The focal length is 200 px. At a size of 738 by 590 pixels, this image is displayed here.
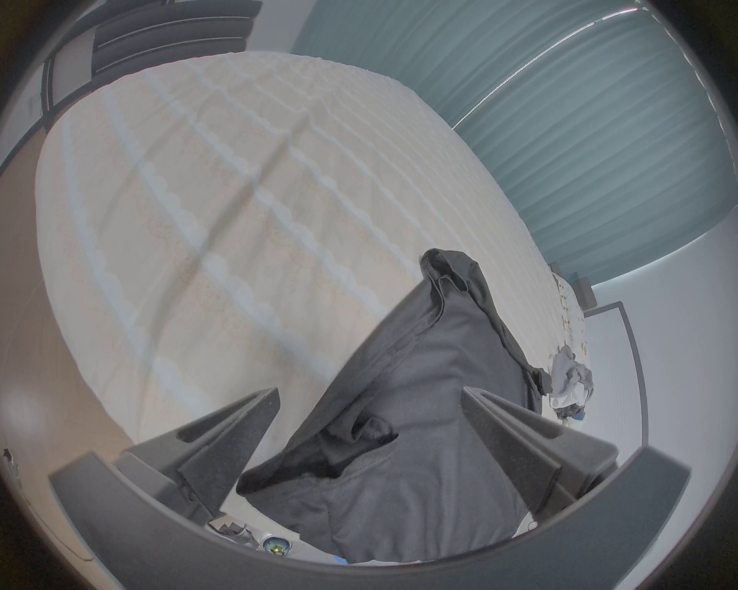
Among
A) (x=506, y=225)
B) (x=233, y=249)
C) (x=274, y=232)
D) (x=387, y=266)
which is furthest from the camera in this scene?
(x=506, y=225)

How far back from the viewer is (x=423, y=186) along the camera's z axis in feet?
1.106

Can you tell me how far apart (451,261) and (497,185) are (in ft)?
3.556

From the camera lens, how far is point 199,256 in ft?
0.391

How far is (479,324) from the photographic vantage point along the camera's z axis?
0.279 m

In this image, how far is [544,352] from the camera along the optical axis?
477mm

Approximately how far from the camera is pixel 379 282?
0.205 m

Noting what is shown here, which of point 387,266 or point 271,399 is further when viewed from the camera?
point 387,266

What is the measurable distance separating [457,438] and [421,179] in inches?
16.39

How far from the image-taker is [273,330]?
0.454 feet

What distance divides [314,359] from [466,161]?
2.944 ft

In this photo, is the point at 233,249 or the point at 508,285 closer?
the point at 233,249

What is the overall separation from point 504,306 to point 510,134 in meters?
1.377

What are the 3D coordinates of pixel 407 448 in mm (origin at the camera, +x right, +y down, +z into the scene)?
(37, 145, 157)

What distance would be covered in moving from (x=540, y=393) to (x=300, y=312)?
51.6cm

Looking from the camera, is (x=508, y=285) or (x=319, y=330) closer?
(x=319, y=330)

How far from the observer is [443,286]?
0.813 feet

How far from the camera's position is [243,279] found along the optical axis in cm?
13.6

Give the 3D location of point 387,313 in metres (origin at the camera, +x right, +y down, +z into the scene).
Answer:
(0.019, 0.019, 0.198)

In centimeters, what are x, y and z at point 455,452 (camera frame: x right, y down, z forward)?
(10.0, 18.2, 18.0)

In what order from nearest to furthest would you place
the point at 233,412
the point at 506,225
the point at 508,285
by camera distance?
the point at 233,412
the point at 508,285
the point at 506,225

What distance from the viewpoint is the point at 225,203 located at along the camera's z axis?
0.137 metres

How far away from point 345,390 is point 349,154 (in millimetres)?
295
